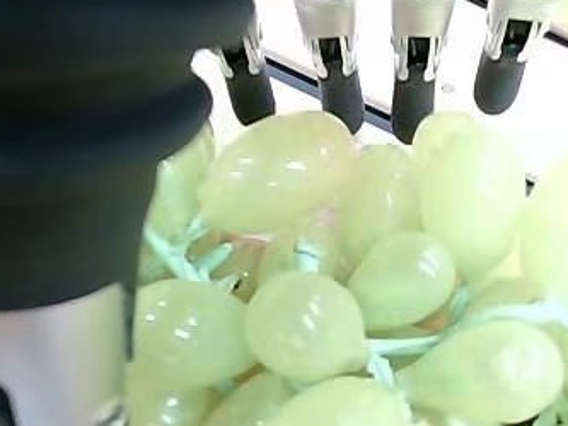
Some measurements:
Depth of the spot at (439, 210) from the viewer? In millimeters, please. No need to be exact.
around 124 millimetres
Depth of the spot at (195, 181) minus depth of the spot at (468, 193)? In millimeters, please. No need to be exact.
around 26 millimetres
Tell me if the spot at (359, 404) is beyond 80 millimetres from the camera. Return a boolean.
true
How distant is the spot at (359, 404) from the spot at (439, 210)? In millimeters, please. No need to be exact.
around 50 millimetres
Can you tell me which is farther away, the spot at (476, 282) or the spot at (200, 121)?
the spot at (476, 282)
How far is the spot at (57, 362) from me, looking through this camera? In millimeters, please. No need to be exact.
around 64 millimetres
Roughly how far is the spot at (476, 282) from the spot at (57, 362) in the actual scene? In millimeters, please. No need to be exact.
around 90 millimetres
